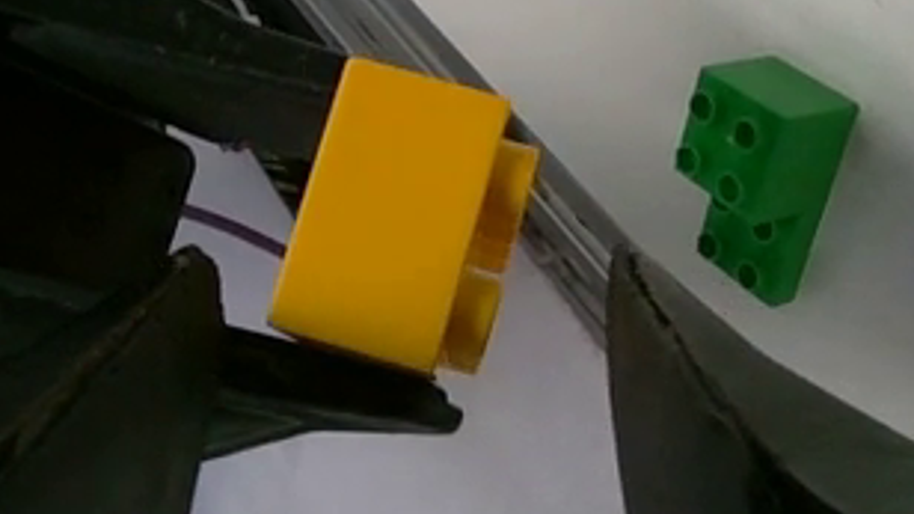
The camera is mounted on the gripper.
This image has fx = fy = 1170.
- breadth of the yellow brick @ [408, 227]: 26 mm
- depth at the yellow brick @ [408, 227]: 132 mm
